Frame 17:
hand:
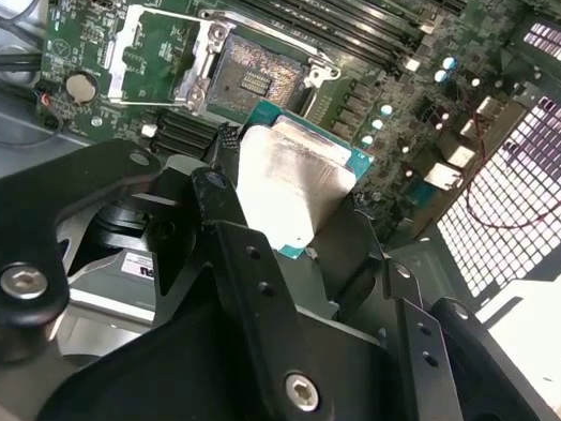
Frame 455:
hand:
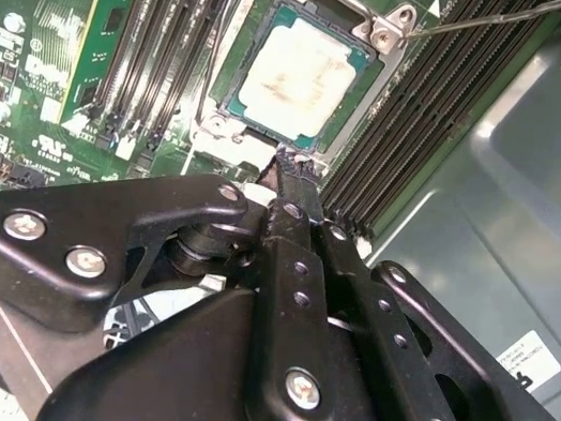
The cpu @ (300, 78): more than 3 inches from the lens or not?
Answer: yep
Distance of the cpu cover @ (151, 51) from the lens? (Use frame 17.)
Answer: 11.1 inches
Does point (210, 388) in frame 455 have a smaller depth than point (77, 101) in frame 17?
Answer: yep
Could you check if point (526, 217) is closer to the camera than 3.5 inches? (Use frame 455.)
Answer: nope
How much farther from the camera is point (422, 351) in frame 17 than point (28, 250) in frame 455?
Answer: 0.8 inches
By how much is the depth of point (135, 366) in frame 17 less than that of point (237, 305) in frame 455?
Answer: 0.8 inches
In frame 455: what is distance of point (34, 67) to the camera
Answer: 7.3 inches
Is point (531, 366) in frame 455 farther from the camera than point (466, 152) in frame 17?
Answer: nope
